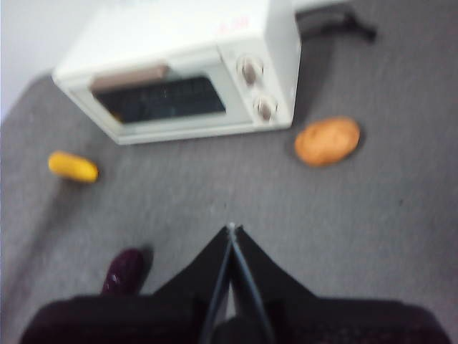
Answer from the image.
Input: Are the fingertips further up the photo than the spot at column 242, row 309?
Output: yes
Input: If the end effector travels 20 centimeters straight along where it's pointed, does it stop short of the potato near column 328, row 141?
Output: yes
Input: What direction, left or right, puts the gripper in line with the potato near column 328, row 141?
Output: right
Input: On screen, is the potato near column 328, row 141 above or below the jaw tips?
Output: above
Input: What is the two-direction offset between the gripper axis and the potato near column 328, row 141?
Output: 13.1 centimeters to the right and 5.2 centimeters down
